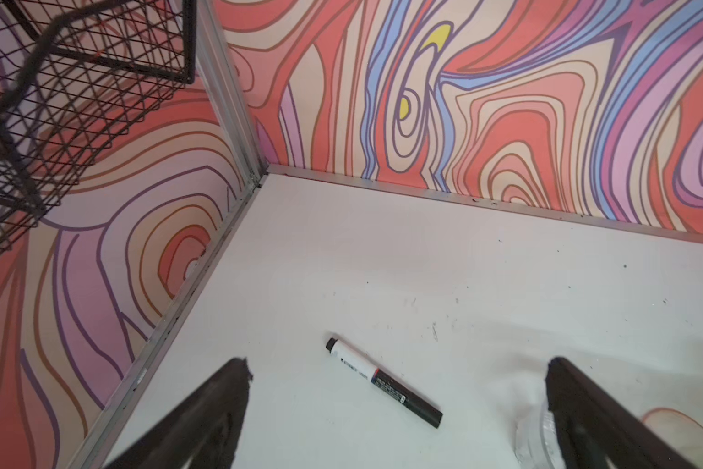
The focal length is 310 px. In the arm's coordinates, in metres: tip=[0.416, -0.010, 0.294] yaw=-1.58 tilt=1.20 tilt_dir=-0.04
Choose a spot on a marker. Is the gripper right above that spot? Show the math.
Marker: at (352, 359)
Going straight down, the gripper lands at: (371, 465)
Error right in the image ≈ -0.025 m
Error up in the image ≈ 0.086 m
Image right, in the arm's axes = (cos(yaw), sin(yaw)) = (cos(-1.58), sin(-1.58)) = (-0.009, -1.000)
Image up, in the arm's axes = (-sin(yaw), cos(yaw)) = (1.000, -0.009)
Move = error right × image right + error up × image up = -0.025 × (-0.009, -1.000) + 0.086 × (1.000, -0.009) = (0.086, 0.024) m
New position = tip + move = (0.416, -0.010) + (0.086, 0.024) = (0.502, 0.014) m
Distance to move = √(0.086² + 0.024²) = 0.089 m
Lined up (within 0.02 m)? 0.089 ≥ 0.02, so no
